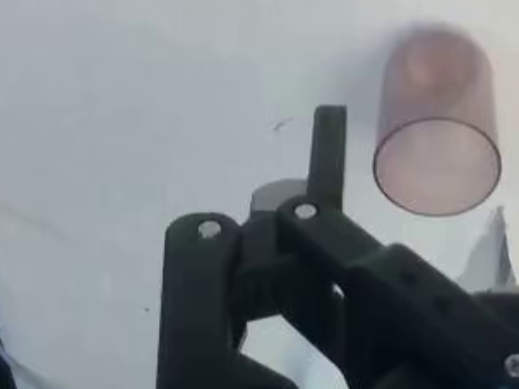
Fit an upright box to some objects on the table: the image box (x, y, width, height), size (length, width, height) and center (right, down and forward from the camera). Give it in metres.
- pink transparent cup: [373, 26, 129, 190]; [0.064, 0.062, 0.088]; [0.101, -0.043, 0.589] m

